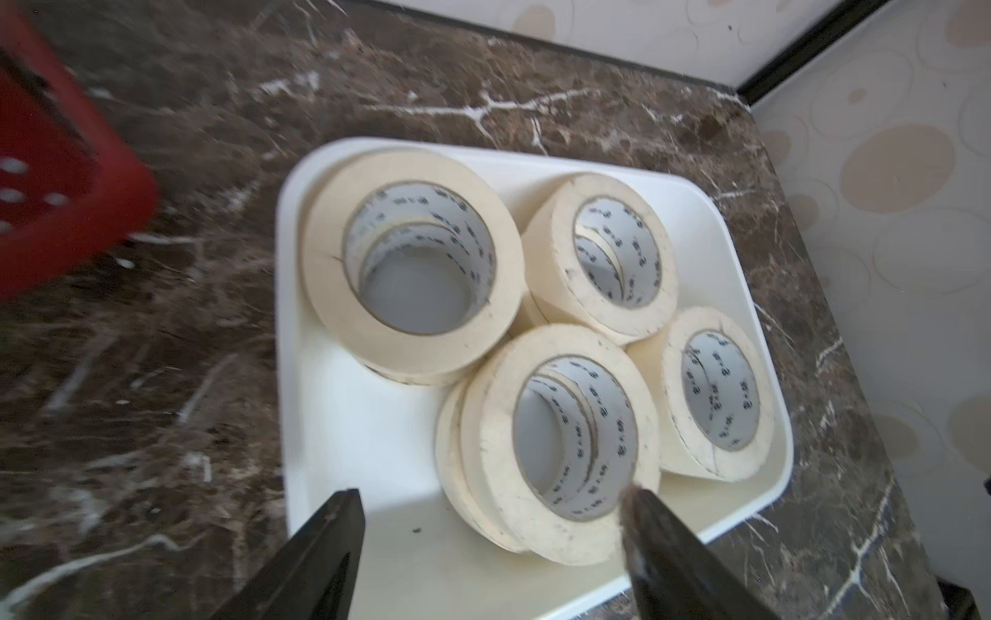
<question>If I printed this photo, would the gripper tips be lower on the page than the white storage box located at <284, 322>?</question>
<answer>Yes.</answer>
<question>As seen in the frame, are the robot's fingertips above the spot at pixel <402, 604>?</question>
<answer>Yes.</answer>
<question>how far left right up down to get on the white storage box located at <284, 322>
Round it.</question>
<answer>Left 9 cm, up 1 cm.</answer>
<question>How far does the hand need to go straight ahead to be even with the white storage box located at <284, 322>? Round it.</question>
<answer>Roughly 8 cm.</answer>
